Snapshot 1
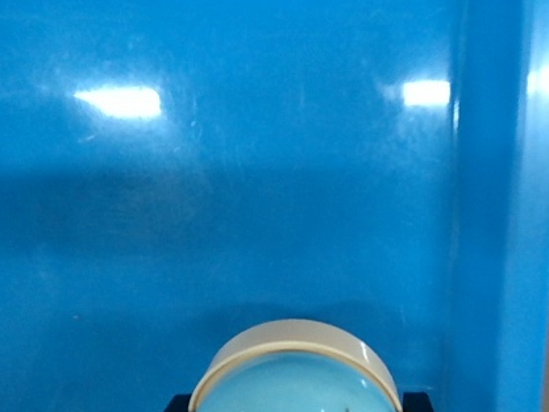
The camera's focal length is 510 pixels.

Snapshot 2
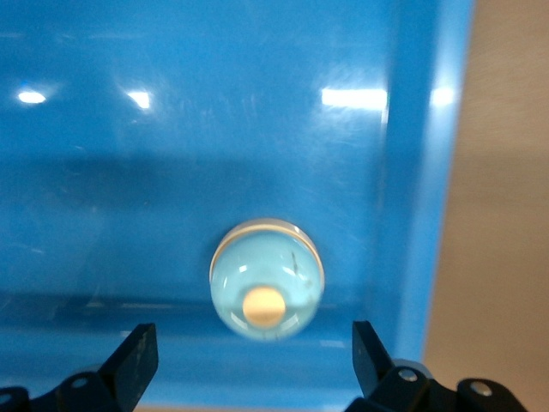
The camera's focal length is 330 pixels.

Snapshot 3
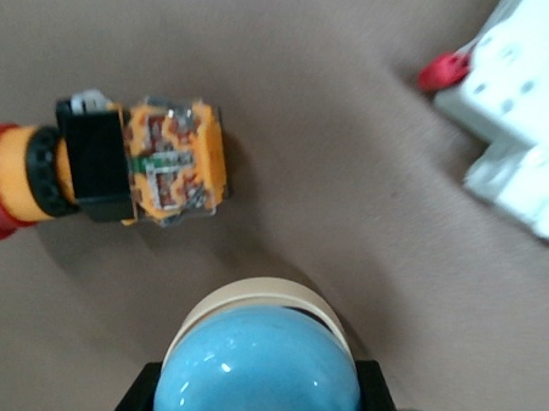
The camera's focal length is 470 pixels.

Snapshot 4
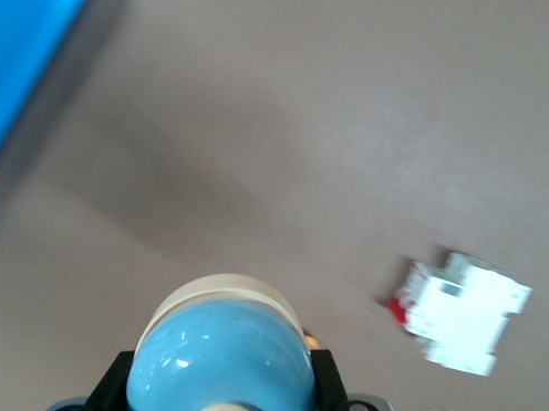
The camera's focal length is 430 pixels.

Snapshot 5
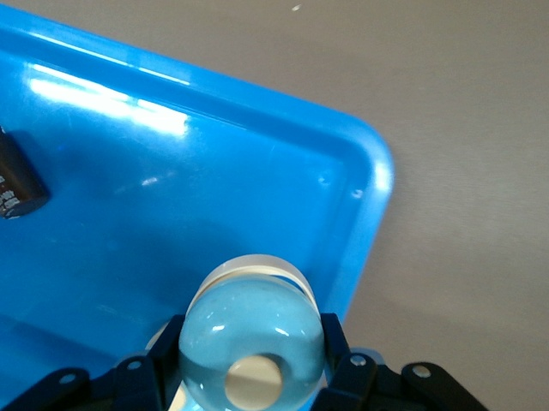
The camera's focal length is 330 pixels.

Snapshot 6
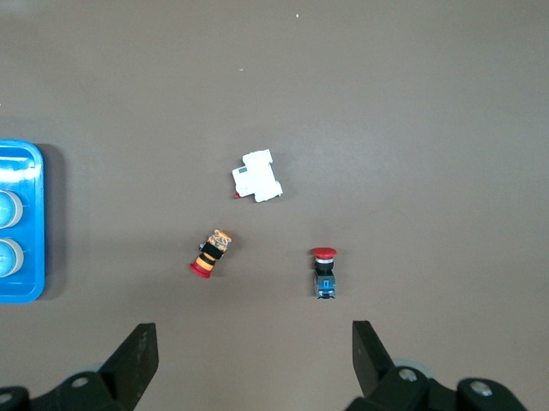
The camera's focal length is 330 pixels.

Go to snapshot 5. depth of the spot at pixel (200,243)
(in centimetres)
~23.4 centimeters
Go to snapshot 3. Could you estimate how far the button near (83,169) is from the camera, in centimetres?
~13.4 centimeters
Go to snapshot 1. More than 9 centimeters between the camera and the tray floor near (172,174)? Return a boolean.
True
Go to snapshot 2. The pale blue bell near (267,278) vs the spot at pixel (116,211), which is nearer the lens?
The pale blue bell near (267,278)
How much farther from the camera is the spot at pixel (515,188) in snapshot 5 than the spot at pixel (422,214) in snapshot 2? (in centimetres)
5.2 centimeters
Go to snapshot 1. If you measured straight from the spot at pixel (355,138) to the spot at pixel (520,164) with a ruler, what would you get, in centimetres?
~5.3 centimeters
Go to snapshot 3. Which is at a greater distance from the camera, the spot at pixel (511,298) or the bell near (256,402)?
The spot at pixel (511,298)
